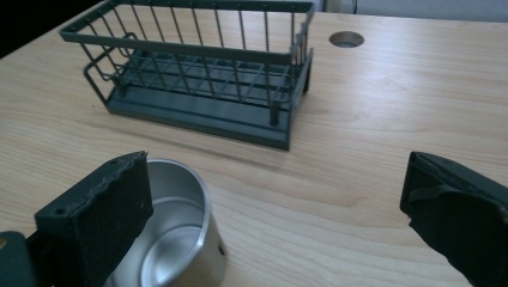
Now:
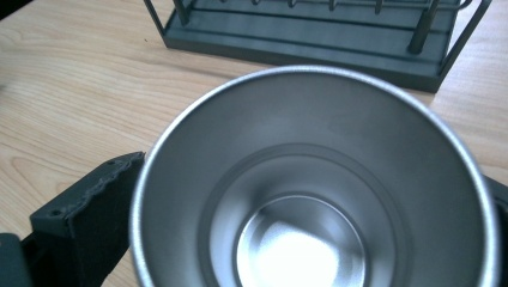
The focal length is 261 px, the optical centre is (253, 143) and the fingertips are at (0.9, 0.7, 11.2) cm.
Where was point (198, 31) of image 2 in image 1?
[133, 103]
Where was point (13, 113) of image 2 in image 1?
out of view
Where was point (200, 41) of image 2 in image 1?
[135, 110]
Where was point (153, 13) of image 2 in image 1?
[95, 88]
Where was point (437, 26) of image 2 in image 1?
[287, 107]
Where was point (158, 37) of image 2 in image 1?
[103, 105]
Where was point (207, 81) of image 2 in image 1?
[138, 143]
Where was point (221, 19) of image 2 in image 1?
[150, 94]
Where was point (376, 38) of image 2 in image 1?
[253, 114]
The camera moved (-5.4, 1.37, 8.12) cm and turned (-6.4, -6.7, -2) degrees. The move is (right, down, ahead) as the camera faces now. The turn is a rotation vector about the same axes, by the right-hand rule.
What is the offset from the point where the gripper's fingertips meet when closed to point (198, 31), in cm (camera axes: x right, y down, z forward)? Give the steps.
Same point in image 1: (133, 103)
Lens distortion: small
Corrected for the turn = (133, 103) rotated by (6.4, 6.7, 2) degrees = (168, 71)
Parallax in y = 71 - 31 = 40 px
Pixels from centre = 71 - 143 = -72 px
Depth = (focal length * move down - pixels from centre * move ahead) / parallax = (261 * 1.37 - (-72) * 8.12) / 40 = (357.57 - (-584.64)) / 40 = 942.21 / 40 = 23.6 cm
Right of the camera = (x - centre x) * depth / focal length = (198 - 253) * 23.6 / 261 = -5.0 cm
Down from the camera = (y - centre y) * depth / focal length = (31 - 143) * 23.6 / 261 = -10.1 cm
Offset = (right, down, depth) - fingertips = (-5.0, -10.1, 23.6) - (0.9, 0.7, 11.2) = (-5.9, -10.8, 12.4) cm
Between the fingers? no
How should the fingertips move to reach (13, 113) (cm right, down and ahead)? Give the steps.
Same point in image 1: out of view, so can't triangulate
Depth by eye ≈ 23.7 cm
Right of the camera ≈ -22.0 cm
Down from the camera ≈ -2.8 cm
Offset = (right, down, depth) - fingertips = (-22.0, -2.8, 23.7) - (0.9, 0.7, 11.2) = (-22.9, -3.5, 12.5) cm
Between the fingers? no
